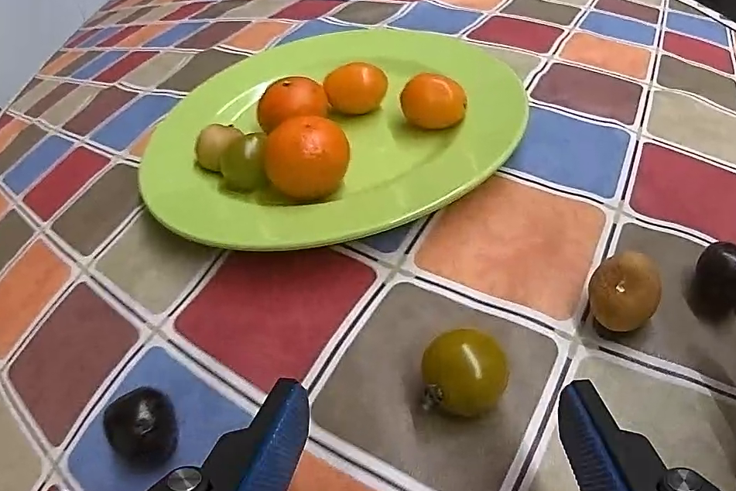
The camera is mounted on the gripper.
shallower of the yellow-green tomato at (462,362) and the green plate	the yellow-green tomato
